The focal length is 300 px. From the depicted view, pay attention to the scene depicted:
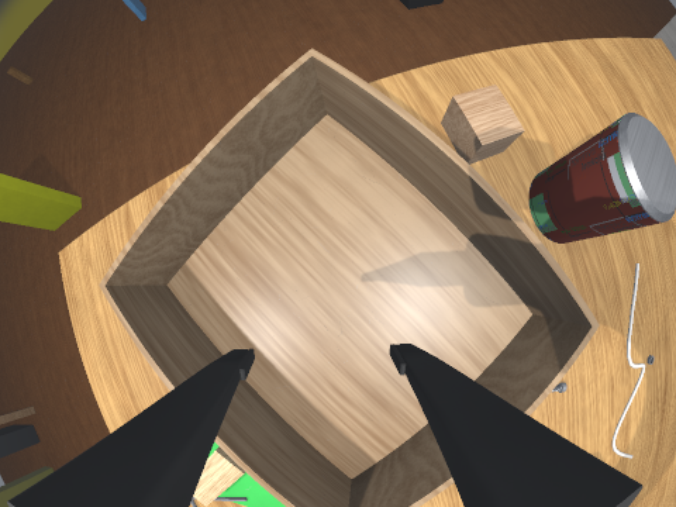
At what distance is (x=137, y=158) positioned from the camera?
104.0cm

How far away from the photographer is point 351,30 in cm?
100.4

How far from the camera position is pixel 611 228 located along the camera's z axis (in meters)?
0.14

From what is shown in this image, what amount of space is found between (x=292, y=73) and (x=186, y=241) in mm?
147

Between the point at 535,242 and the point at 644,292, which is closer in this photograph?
the point at 535,242

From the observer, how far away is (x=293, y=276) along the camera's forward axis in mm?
228

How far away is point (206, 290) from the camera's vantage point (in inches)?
9.16

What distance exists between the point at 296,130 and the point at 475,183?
0.14 metres

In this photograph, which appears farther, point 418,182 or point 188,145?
point 188,145

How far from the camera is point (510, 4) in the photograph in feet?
3.15

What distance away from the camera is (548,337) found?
0.17 meters

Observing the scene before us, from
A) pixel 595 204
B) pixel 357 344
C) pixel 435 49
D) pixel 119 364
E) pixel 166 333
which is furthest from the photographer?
pixel 435 49

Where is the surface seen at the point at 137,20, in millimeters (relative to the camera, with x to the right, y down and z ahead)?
(-1199, -1475, 1151)

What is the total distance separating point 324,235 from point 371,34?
46.40 inches

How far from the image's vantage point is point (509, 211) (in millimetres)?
143

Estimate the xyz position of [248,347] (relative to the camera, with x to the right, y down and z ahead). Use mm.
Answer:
(-71, 76, 226)

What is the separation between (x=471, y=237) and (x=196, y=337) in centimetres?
22.7
